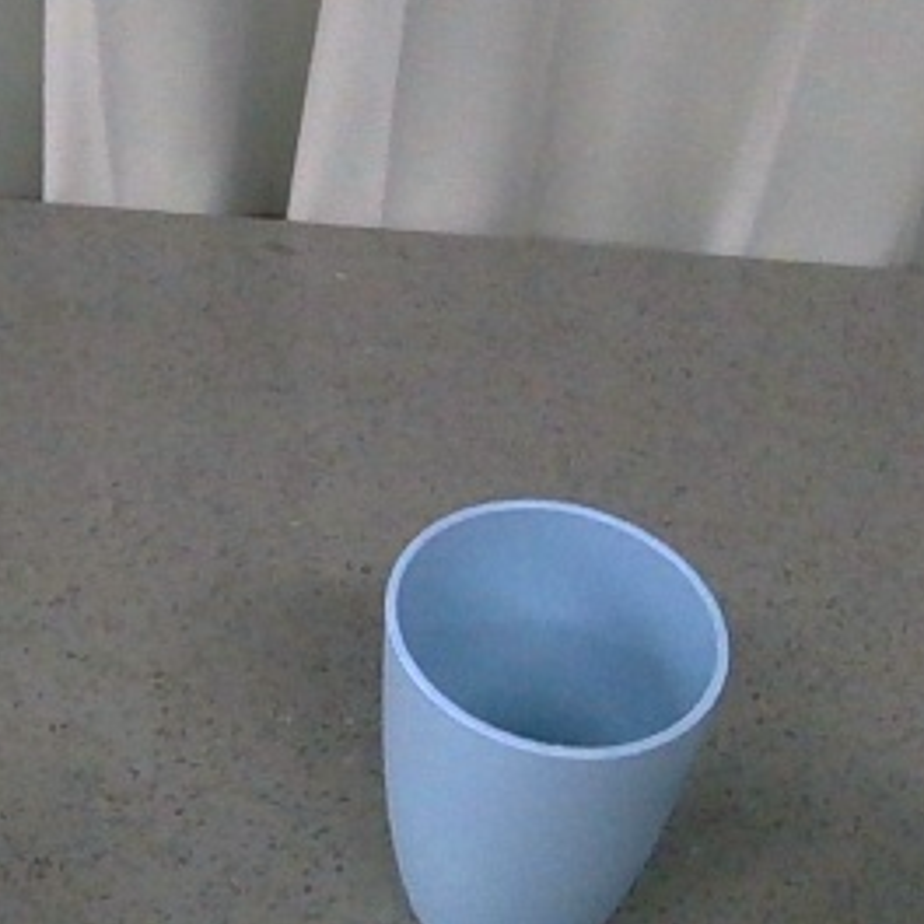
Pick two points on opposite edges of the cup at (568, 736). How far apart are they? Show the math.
True span ≈ 7.2 cm
Endpoints: (386, 736), (705, 736)
Span in the image = 705 − 386 = 319 px
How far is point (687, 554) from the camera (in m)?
0.489
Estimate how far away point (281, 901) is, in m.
0.370
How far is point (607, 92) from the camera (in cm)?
64.6
